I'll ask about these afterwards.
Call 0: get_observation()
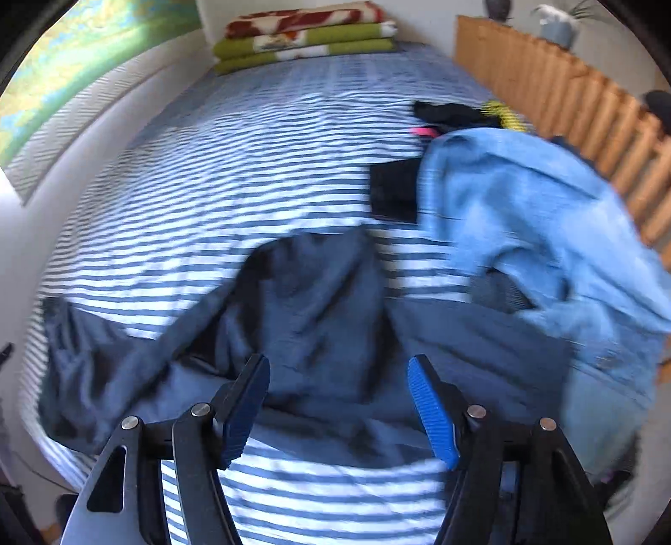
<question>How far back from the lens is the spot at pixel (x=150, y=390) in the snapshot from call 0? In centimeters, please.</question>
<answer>Approximately 24.5cm.</answer>
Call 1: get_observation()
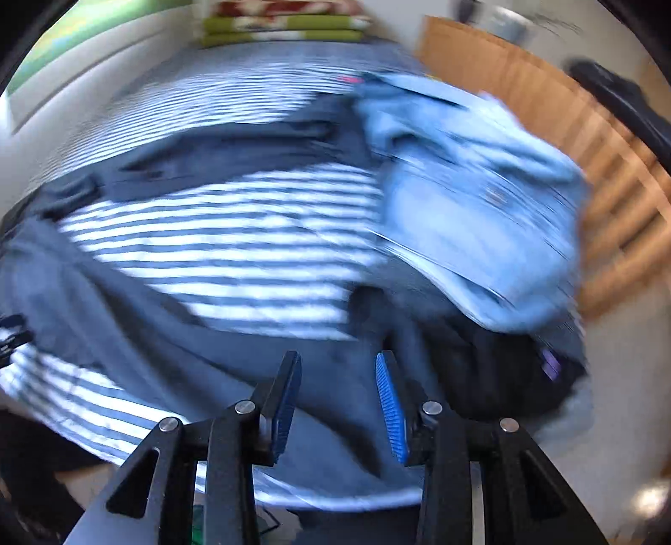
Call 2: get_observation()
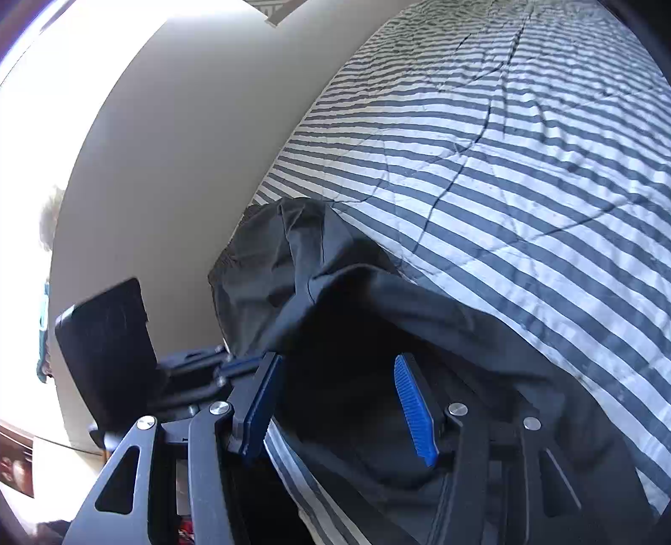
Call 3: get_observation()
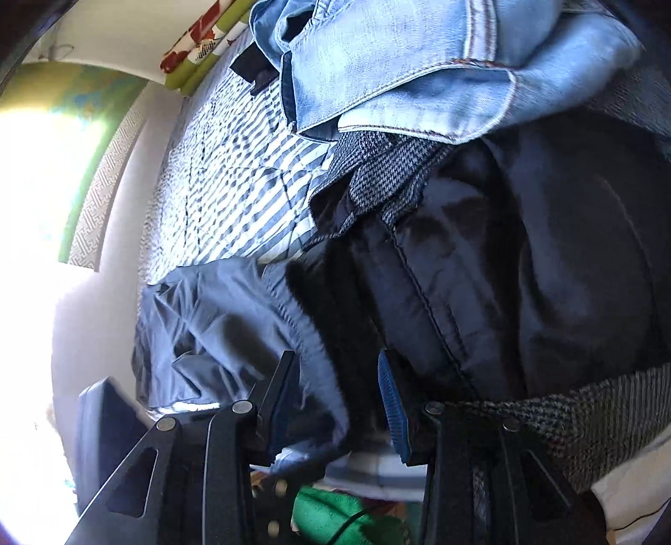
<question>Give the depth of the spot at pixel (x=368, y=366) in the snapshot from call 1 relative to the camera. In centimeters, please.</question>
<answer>Approximately 20.4cm.</answer>
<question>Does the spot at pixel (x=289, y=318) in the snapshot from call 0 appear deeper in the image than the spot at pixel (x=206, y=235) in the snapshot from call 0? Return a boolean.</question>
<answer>False</answer>
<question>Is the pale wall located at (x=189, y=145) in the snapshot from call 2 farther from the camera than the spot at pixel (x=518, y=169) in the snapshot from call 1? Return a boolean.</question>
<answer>True</answer>
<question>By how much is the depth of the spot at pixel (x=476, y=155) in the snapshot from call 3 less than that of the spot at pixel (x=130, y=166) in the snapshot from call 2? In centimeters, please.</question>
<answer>27.7cm.</answer>
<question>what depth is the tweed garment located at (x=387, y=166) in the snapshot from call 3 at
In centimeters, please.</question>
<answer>Approximately 12.8cm.</answer>
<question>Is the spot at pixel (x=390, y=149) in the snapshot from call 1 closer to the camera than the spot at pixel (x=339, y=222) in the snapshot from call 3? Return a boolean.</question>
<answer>False</answer>
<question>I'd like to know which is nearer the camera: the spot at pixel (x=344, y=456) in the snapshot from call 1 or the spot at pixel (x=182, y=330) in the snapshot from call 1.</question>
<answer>The spot at pixel (x=344, y=456) in the snapshot from call 1.</answer>
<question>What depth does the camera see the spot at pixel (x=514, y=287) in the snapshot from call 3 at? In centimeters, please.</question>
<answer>Approximately 8.0cm.</answer>
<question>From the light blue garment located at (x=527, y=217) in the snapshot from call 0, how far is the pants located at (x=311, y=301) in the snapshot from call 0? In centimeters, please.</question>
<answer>Approximately 25.2cm.</answer>
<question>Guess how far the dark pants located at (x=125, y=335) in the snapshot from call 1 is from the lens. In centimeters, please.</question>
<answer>Approximately 19.5cm.</answer>
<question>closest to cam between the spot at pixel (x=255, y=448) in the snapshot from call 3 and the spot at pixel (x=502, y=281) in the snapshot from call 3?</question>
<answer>The spot at pixel (x=255, y=448) in the snapshot from call 3.</answer>
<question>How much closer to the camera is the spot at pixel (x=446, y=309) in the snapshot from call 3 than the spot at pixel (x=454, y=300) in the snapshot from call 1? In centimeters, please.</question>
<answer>10.2cm.</answer>
